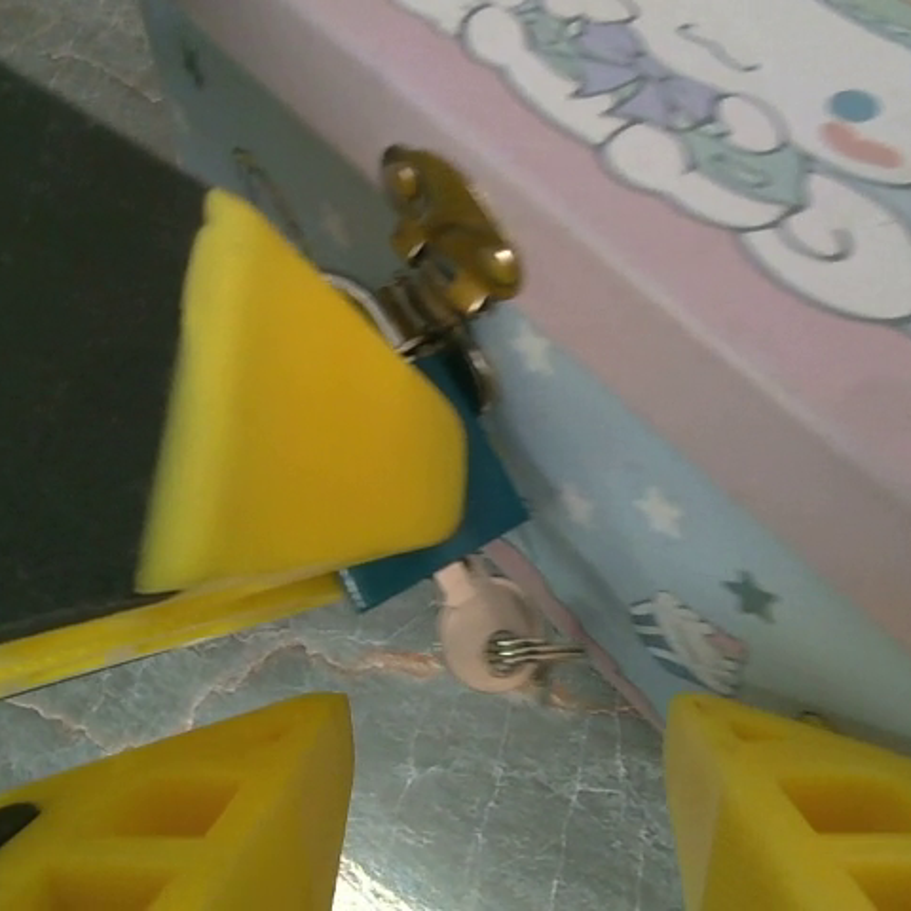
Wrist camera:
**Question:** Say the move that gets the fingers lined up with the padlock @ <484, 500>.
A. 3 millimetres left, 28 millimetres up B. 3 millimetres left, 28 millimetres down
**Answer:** A

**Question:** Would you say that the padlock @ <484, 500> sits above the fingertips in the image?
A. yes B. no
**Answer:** A

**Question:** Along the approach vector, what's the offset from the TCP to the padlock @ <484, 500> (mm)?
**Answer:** 10 millimetres

